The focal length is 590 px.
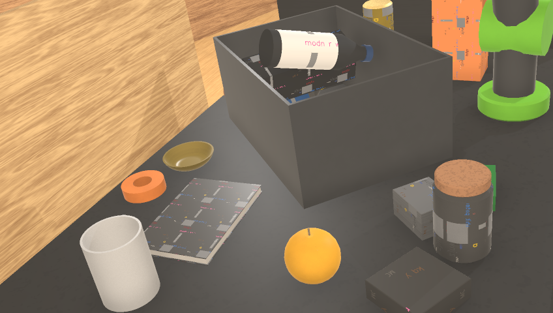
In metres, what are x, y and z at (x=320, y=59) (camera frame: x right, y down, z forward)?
(0.073, -0.163, 0.981)

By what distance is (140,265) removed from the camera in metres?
0.721

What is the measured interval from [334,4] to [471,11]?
41.8 cm

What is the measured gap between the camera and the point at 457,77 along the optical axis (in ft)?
3.879

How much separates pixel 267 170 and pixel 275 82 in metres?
0.164

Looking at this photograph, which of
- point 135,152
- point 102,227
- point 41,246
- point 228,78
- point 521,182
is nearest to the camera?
point 102,227

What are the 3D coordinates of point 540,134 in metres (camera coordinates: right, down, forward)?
(0.430, -0.037, 0.959)

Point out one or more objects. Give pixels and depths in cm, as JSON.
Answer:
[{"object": "mug", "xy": [122, 266], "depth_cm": 70.4}, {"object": "jar", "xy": [462, 210], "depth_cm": 67.8}, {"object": "book", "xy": [200, 220], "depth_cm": 86.6}]

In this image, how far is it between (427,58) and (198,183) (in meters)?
0.413

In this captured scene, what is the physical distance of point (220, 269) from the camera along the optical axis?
78.0cm

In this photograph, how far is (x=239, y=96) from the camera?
1.052 meters

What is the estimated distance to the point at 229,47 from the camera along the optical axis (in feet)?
3.687

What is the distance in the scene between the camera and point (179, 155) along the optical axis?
106.1 centimetres

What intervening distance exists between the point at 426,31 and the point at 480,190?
2.599ft

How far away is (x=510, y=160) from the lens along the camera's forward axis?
904 millimetres

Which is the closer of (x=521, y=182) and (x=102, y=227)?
(x=102, y=227)

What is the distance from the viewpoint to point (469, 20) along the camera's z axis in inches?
43.91

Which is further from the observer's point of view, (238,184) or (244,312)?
(238,184)
